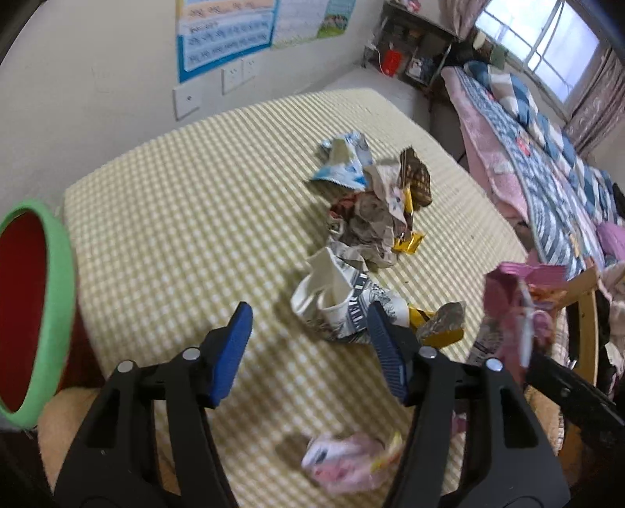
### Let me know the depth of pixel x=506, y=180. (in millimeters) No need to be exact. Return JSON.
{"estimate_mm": 360}

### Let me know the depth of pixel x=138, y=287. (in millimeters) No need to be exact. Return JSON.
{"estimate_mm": 154}

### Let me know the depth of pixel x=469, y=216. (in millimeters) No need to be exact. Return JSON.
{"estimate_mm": 282}

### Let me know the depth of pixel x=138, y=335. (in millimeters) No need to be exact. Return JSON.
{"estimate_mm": 137}

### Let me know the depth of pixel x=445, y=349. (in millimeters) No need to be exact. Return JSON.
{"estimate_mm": 187}

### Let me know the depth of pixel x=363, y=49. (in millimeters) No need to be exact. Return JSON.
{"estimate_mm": 1487}

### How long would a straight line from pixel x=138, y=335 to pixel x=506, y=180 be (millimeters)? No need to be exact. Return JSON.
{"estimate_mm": 613}

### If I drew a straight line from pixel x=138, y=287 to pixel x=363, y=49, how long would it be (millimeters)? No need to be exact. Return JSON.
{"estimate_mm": 2242}

